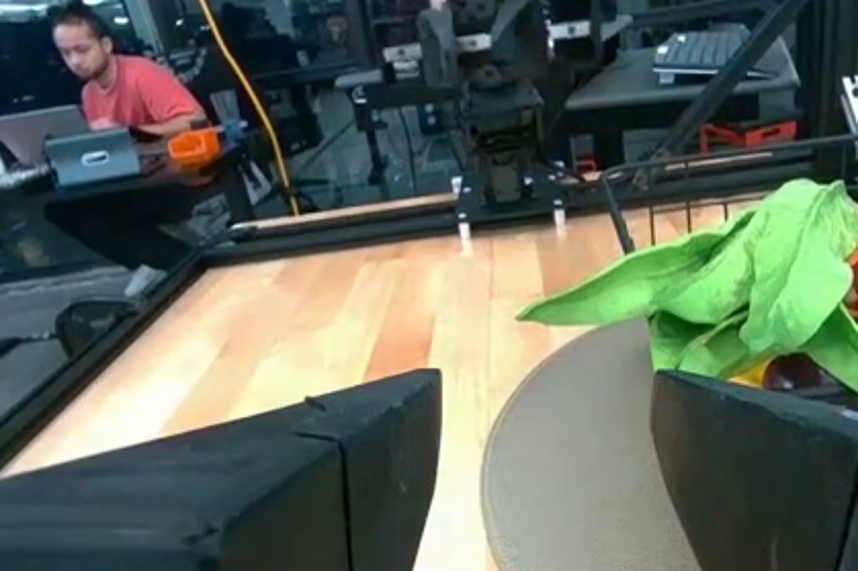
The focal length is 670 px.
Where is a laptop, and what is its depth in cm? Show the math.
Pixel: (91, 156)
Endpoints: (50, 165), (135, 149)
Size in pixels = sqrt((135 - 50)^2 + (165 - 149)^2) = 86 px
Actual size: about 25.2 cm
Depth = focal length * actual size / size in pixels = 670 * 25.2 / 86 = 196.3 cm
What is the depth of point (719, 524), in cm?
8.8
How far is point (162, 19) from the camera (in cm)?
286.7
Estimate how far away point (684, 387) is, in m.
0.10
